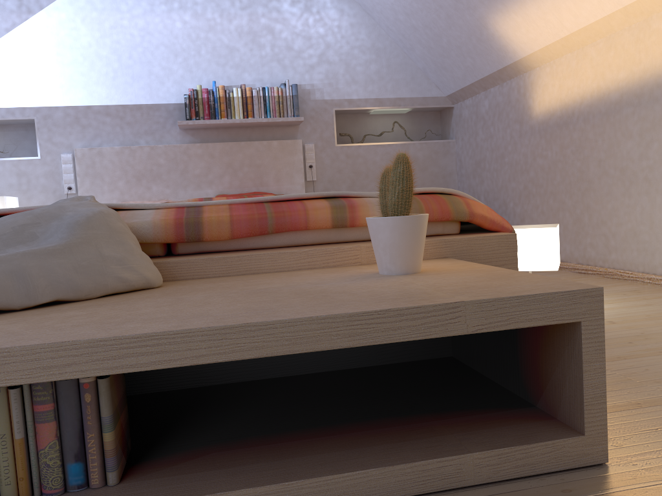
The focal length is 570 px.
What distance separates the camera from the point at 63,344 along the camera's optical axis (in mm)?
789

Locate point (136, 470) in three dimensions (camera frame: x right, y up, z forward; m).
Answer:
(-0.32, -0.37, 0.94)

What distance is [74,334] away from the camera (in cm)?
83

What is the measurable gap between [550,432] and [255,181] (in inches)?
142

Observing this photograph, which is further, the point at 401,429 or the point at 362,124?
the point at 362,124

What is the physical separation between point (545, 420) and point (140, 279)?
2.89 feet

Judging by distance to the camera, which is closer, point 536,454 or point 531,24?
point 536,454

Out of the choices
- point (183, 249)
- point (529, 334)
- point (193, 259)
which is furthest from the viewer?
point (183, 249)

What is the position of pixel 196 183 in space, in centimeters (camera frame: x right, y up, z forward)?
(-100, 48, 427)

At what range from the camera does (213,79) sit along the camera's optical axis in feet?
14.3

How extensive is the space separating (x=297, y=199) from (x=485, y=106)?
9.53 ft

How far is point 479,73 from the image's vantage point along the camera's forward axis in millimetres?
4069

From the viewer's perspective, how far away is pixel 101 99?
4202mm

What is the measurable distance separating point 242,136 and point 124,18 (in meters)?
1.19

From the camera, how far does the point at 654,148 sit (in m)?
2.65

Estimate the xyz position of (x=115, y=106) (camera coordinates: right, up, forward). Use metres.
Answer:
(-1.59, 1.05, 4.22)

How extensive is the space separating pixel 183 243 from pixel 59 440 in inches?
29.8

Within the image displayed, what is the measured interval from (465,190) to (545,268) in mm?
2500

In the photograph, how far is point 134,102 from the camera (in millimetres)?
4246

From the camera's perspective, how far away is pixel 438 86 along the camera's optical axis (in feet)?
15.4

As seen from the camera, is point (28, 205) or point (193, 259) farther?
point (28, 205)

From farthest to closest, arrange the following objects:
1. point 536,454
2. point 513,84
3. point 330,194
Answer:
point 513,84 > point 330,194 > point 536,454

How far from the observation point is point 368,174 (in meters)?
4.64
